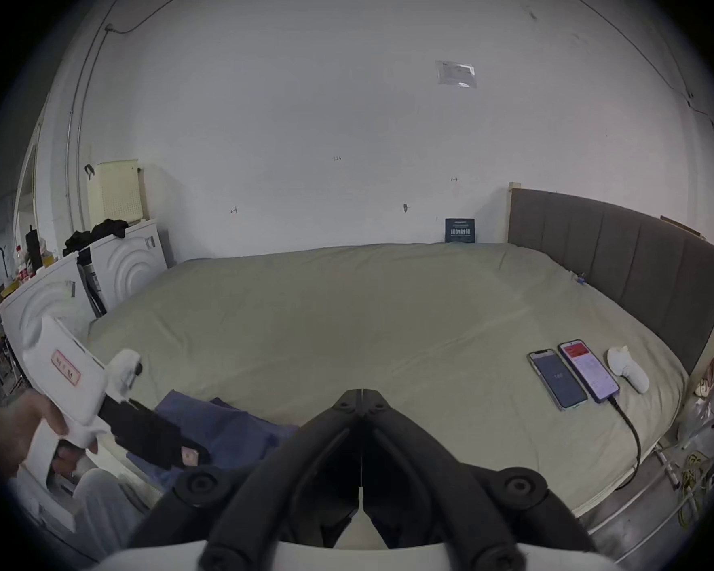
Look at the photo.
What is the depth value of the spot at (478, 412)? Report lengths in cm. Digits only. 27.3
What is the depth value of the spot at (271, 414)? Report lengths in cm. Digits only. 29.9
What is the depth value of the spot at (518, 187)? Report lengths in cm. Digits only. 95.9
What is the depth value of the spot at (234, 215)? Report lengths in cm. Digits only. 120.7
What is the depth value of the spot at (380, 201)? Report lengths in cm. Digits only. 114.4
What is the depth value of the spot at (378, 407)? Report lengths in cm. Digits only. 8.6
